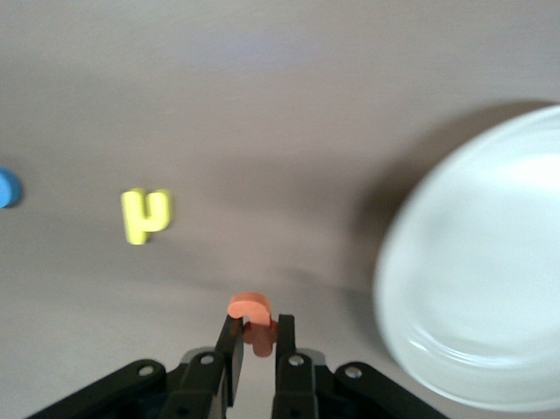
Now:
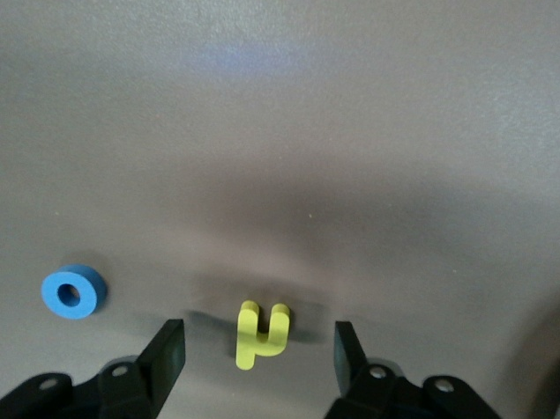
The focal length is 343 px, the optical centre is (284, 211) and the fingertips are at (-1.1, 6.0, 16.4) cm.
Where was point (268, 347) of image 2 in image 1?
[153, 224]
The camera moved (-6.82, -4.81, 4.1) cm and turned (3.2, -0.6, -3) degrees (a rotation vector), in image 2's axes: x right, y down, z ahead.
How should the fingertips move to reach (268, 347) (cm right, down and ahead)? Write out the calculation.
Same point in image 1: (153, 224)
Lens distortion: small
Without the rotation = (153, 224) rotated by (-3.2, 0.6, 3) degrees = (156, 236)
Disparity in x = 156 − 268 = -112 px
Pixels from centre = 156 − 284 = -128 px
Depth = (focal length × move right − pixels from centre × move ahead) ÷ disparity = (343 × (-6.82) − (-128) × 4.1) ÷ (-112) = (-2339.26 − (-524.8)) ÷ (-112) = -1814.46 ÷ (-112) = 16.2 cm
Right of the camera = (x − centre x) × depth ÷ focal length = (268 − 284) × 16.2 ÷ 343 = -0.8 cm
Down from the camera = (y − centre y) × depth ÷ focal length = (347 − 211) × 16.2 ÷ 343 = 6.4 cm
From the fingertips = (right, down, depth) − fingertips = (-0.8, 6.4, 16.2) − (-1.1, 6.0, 16.4) = (0.3, 0.4, -0.2) cm
Is that point where the fingertips would close? yes
